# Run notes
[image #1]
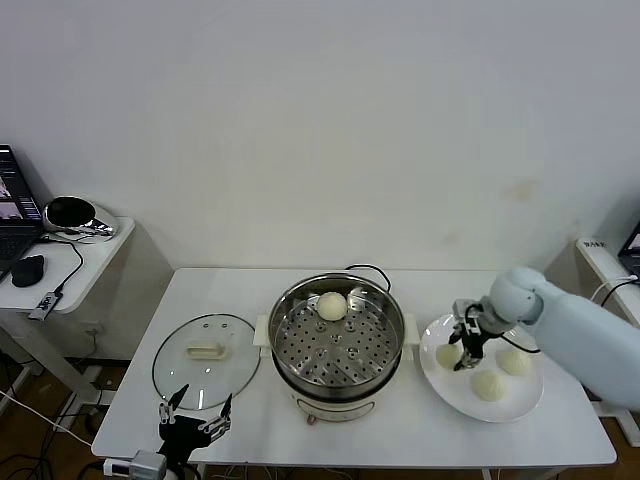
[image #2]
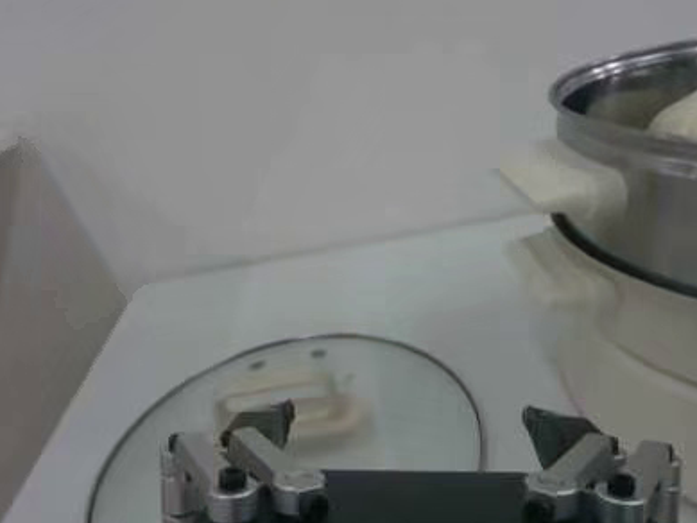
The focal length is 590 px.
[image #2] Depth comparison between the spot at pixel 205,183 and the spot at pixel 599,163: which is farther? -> the spot at pixel 205,183
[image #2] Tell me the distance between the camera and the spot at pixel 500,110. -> 66 cm
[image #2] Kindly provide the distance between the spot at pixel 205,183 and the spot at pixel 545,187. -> 48 cm
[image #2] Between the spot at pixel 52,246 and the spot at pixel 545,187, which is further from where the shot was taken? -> the spot at pixel 52,246
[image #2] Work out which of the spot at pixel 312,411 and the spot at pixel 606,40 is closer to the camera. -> the spot at pixel 312,411
